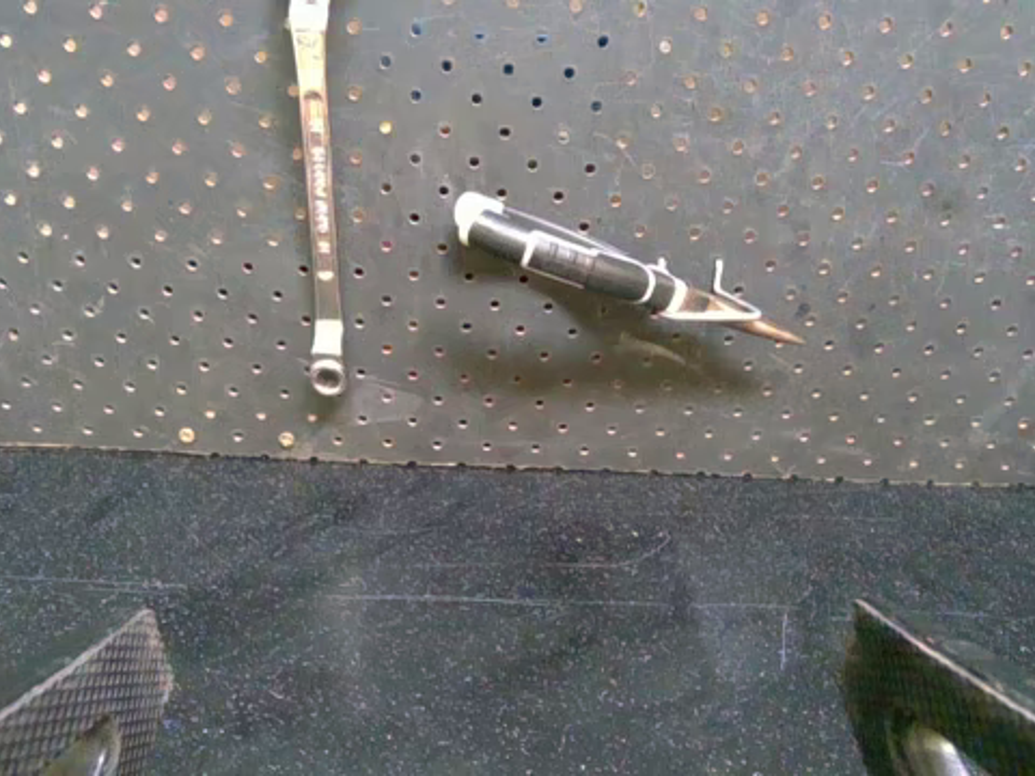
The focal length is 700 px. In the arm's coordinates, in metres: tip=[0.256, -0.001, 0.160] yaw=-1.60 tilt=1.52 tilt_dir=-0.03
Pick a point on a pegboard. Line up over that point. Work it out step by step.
Pegboard: at (915, 154)
Going straight down, the gripper lands: below the picture
Gap right in the picture ≈ 0.183 m
Gap up in the picture ≈ 0.260 m
Picture right, in the arm's axes = (cos(yaw), sin(yaw)) = (cos(-1.60), sin(-1.60)) = (-0.029, -1.000)
Picture up, in the arm's axes = (-sin(yaw), cos(yaw)) = (1.000, -0.029)
Move = gap right × picture right + gap up × picture up = 0.183 × (-0.029, -1.000) + 0.260 × (1.000, -0.029) = (0.255, -0.191) m
New position = tip + move = (0.256, -0.001) + (0.255, -0.191) = (0.511, -0.192) m
Distance to move = √(0.255² + (-0.191)²) = 0.319 m
Lined up before moving (within 0.02 m)? 0.319 ≥ 0.02, so no
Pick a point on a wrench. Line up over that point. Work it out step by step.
Wrench: at (324, 384)
Going straight down, the gripper lands: below the picture
Gap right in the picture ≈ -0.083 m
Gap up in the picture ≈ 0.247 m
Picture right, in the arm's axes = (cos(yaw), sin(yaw)) = (cos(-1.60), sin(-1.60)) = (-0.029, -1.000)
Picture up, in the arm's axes = (-sin(yaw), cos(yaw)) = (1.000, -0.029)
Move = gap right × picture right + gap up × picture up = -0.083 × (-0.029, -1.000) + 0.247 × (1.000, -0.029) = (0.249, 0.076) m
New position = tip + move = (0.256, -0.001) + (0.249, 0.076) = (0.505, 0.075) m
Distance to move = √(0.249² + 0.076²) = 0.260 m
Lined up before moving (within 0.02 m)? 0.260 ≥ 0.02, so no
